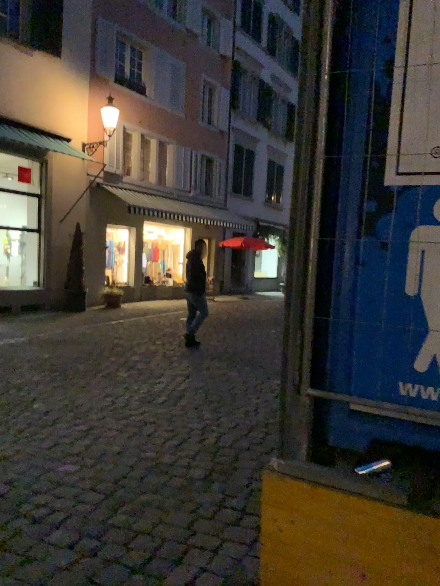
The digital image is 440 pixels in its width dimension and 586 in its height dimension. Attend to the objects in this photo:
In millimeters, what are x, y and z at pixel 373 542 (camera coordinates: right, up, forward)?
(540, -895, 1698)

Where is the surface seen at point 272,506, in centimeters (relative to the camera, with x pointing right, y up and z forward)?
(21, -85, 188)

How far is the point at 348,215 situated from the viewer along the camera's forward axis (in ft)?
6.18

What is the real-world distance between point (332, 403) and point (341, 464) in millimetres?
250

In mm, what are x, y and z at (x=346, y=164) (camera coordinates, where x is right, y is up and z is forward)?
(496, 477, 1900)

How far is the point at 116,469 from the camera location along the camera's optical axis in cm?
311

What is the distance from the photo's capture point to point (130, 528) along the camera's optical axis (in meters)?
2.42

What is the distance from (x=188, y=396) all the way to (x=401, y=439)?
10.1 feet

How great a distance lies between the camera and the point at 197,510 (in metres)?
2.59

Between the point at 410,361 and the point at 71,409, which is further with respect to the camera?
the point at 71,409

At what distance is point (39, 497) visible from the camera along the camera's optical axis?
2.77 metres

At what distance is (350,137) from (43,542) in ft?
7.51

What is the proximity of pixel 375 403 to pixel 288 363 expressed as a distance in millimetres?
354

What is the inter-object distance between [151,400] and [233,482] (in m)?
1.80

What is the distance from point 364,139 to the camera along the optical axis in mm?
1827

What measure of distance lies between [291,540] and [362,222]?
1241 millimetres

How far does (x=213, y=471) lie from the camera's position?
10.00 feet

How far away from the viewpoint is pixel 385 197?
5.90ft

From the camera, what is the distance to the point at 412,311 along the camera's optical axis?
176 cm
